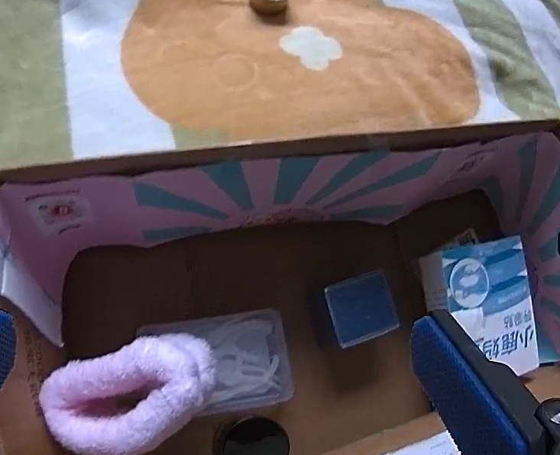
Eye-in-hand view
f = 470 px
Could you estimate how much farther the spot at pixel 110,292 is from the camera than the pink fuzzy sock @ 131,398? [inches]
2.7 inches.
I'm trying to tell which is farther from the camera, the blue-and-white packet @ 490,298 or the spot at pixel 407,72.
The spot at pixel 407,72.
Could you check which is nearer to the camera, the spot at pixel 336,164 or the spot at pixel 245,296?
The spot at pixel 336,164.
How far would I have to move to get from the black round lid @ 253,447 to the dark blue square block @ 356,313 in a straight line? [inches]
3.6 inches.
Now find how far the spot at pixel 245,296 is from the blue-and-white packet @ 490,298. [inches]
5.7 inches.
